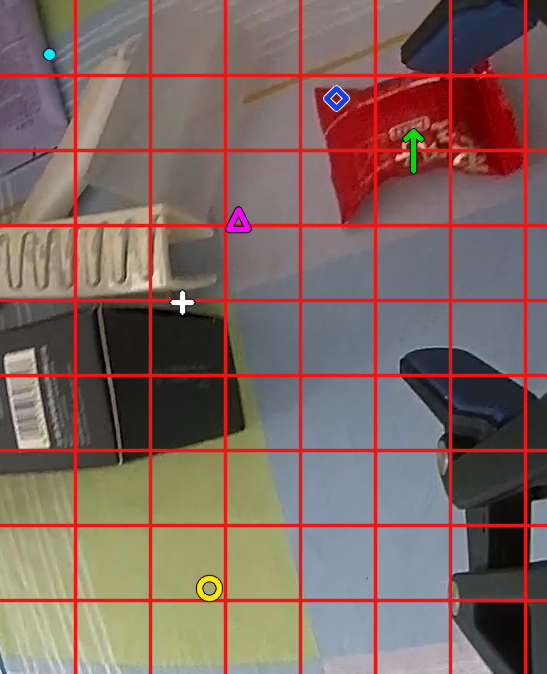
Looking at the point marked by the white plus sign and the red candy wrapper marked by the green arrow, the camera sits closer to the red candy wrapper marked by the green arrow.
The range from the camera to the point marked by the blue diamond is 0.209 meters.
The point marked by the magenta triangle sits 0.234 meters from the camera.
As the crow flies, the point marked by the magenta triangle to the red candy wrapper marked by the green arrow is 0.075 meters.
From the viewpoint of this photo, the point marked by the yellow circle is 0.237 meters away.
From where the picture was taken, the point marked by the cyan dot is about 0.262 meters away.
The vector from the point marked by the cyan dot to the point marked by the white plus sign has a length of 0.135 meters.
